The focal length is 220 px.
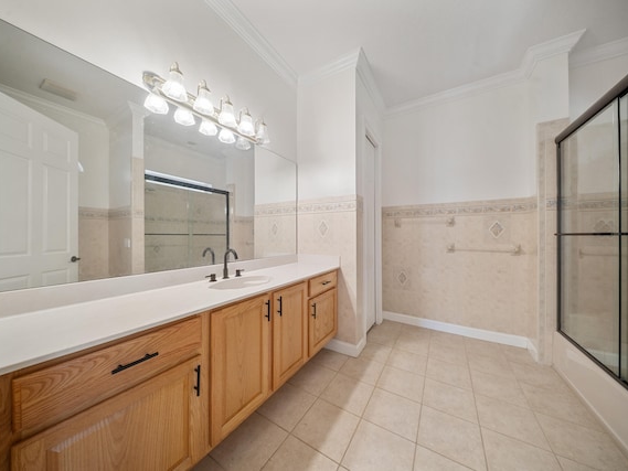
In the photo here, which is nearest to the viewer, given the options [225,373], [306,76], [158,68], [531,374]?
[225,373]

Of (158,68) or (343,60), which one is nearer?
(158,68)

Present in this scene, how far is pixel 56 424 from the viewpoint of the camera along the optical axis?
0.60 m

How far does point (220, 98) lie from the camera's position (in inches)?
61.0

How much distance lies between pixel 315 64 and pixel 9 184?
2.10m

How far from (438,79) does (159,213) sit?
2.72m

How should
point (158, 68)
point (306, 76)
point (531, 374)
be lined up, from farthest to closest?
point (306, 76) → point (531, 374) → point (158, 68)

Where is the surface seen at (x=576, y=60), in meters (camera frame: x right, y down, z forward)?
(2.26, -1.51, 1.79)

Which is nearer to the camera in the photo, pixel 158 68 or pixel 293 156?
pixel 158 68

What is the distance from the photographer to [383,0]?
1.44 metres

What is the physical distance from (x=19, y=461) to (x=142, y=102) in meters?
1.43

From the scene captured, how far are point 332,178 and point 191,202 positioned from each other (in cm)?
114

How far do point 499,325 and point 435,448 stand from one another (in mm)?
1575

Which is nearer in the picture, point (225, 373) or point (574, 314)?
point (225, 373)

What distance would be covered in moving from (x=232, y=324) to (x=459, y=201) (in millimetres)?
2415

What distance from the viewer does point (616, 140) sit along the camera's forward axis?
138 cm

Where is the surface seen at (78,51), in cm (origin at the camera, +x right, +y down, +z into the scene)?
(-103, -81, 100)

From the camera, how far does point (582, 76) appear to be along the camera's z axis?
5.90 ft

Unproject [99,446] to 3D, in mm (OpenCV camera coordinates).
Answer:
(-631, 626, 669)

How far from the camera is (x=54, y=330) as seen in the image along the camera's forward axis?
27.6 inches

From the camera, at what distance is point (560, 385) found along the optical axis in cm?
147

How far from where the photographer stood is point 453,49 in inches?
70.4

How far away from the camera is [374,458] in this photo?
1044 mm
